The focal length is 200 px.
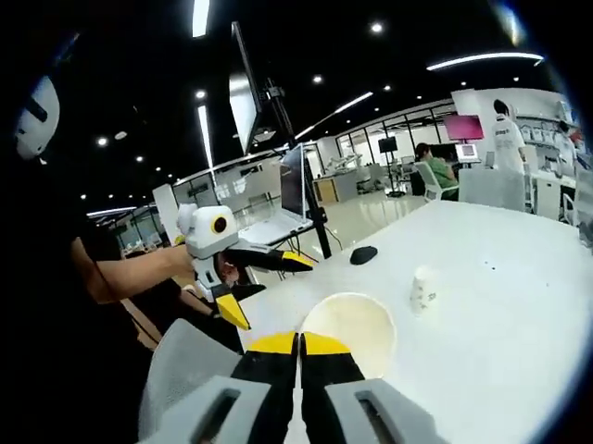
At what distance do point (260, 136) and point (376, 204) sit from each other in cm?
348.0

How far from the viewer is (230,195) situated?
533.1cm

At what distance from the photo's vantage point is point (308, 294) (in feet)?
1.713

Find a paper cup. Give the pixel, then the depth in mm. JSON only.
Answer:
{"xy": [349, 326], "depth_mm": 129}

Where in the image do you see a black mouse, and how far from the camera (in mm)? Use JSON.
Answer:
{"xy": [362, 254], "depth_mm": 595}

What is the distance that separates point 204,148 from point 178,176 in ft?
5.543

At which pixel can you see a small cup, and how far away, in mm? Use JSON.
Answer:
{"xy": [422, 289], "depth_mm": 302}

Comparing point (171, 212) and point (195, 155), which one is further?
point (171, 212)

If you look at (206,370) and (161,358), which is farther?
(206,370)

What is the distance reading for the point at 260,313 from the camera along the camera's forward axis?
49.5 centimetres

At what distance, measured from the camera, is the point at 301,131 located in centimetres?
498.5

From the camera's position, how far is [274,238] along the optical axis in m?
0.584

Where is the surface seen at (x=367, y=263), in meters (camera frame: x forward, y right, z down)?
(0.579, 0.217, 0.079)

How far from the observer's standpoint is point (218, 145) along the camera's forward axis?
425.0cm

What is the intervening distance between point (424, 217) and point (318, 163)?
4.989 m

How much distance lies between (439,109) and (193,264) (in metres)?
5.931

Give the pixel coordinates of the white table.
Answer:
[501,306]

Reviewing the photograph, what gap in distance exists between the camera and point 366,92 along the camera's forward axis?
309.3 centimetres

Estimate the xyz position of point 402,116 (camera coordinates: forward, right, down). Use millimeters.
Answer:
(4076, 2939, -3439)

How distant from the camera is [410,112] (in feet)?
12.733

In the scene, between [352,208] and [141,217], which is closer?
[352,208]
